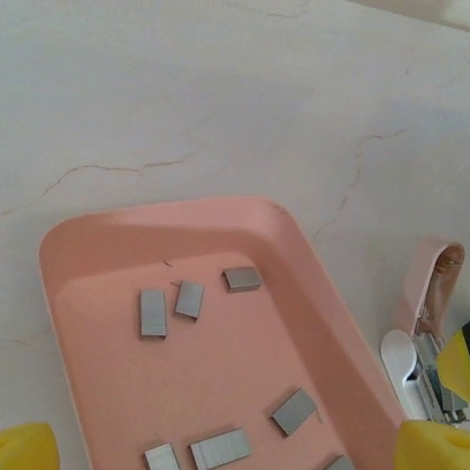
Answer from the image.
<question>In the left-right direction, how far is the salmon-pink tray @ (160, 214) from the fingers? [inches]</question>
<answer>Left by 1.2 in.</answer>
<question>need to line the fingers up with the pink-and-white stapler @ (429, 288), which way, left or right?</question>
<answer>Right.</answer>
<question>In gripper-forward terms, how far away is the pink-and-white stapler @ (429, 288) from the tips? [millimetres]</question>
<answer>144 mm.</answer>
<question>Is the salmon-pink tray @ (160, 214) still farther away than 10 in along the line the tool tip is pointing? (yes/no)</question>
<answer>No.</answer>
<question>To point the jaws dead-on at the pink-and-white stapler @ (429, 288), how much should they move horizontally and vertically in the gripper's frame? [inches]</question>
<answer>Right by 4.3 in, down by 1.5 in.</answer>
